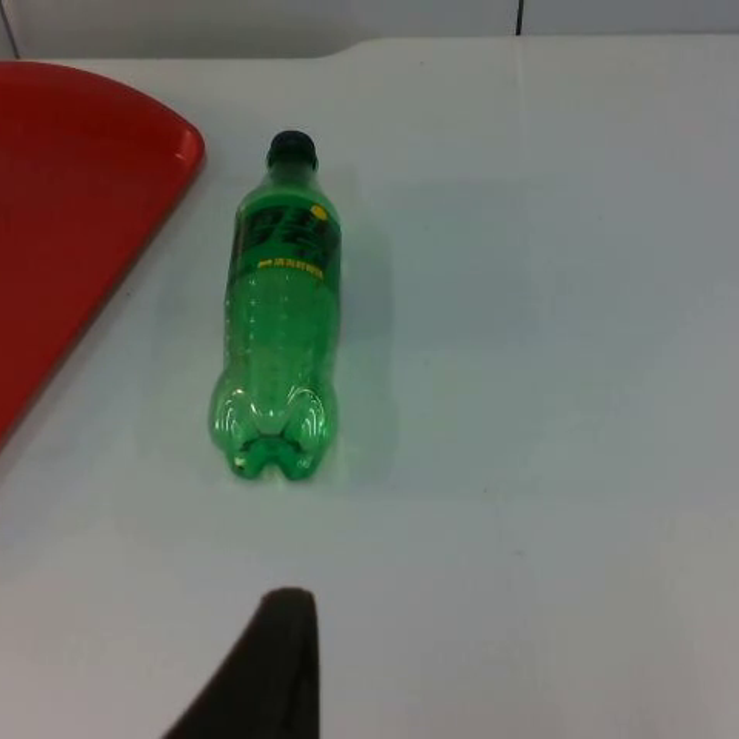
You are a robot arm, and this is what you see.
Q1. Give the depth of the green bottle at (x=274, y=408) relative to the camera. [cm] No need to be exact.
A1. 44 cm.

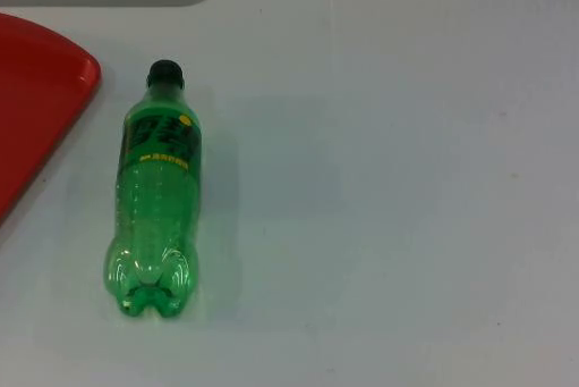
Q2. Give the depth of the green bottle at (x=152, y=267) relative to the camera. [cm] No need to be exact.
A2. 44 cm.

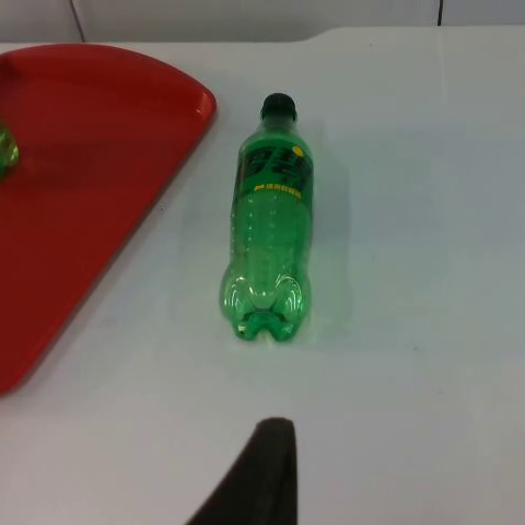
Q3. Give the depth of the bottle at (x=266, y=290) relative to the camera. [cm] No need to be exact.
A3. 44 cm.

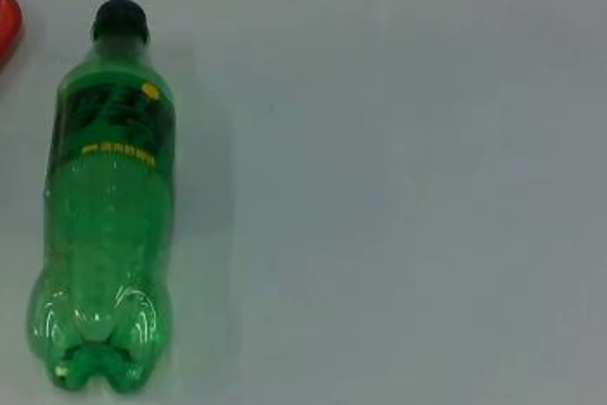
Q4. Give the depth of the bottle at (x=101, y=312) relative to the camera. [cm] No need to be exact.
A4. 44 cm.

